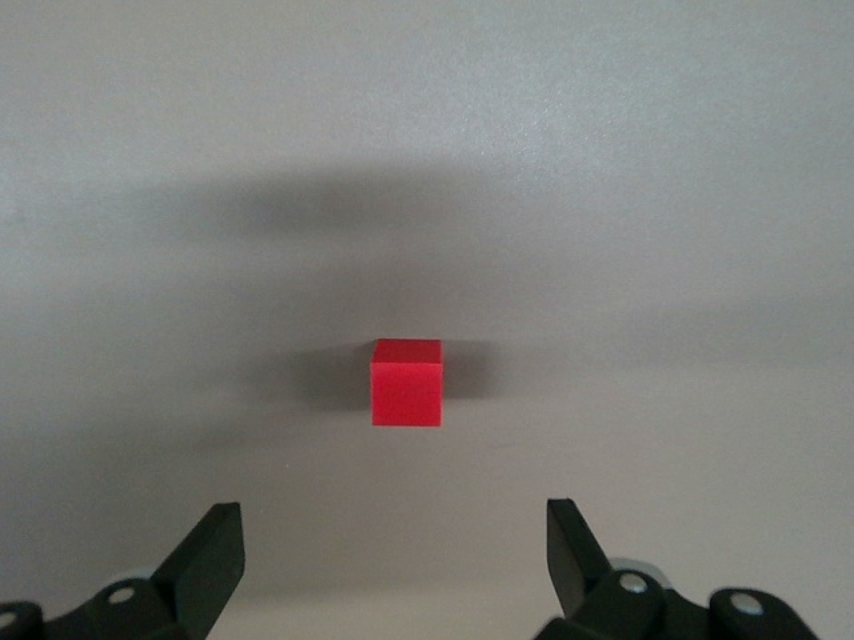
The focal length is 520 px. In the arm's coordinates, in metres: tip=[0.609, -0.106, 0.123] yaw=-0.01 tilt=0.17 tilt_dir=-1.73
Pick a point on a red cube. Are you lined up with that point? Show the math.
Red cube: at (404, 366)
Going straight down, the gripper lands at: (410, 387)
Gap right in the image ≈ -0.002 m
Gap up in the image ≈ 0.011 m
Image right, in the arm's axes = (cos(yaw), sin(yaw)) = (cos(-0.01), sin(-0.01)) = (1.000, -0.010)
Image up, in the arm's axes = (-sin(yaw), cos(yaw)) = (0.010, 1.000)
Move = gap right × image right + gap up × image up = -0.002 × (1.000, -0.010) + 0.011 × (0.010, 1.000) = (-0.002, 0.011) m
Goal = tip + move = (0.609, -0.106) + (-0.002, 0.011) = (0.607, -0.095) m
Distance to move = √((-0.002)² + 0.011²) = 0.011 m
Lined up (within 0.02 m)? 0.011 < 0.02, so yes
